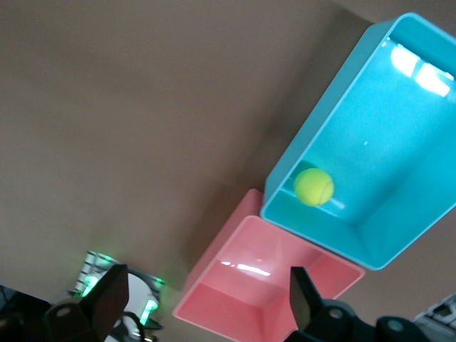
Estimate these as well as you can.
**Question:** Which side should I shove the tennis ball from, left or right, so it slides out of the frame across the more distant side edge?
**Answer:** Right

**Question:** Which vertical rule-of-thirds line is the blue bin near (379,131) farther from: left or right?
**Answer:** Left

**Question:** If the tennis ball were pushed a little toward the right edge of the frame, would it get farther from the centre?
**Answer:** Yes

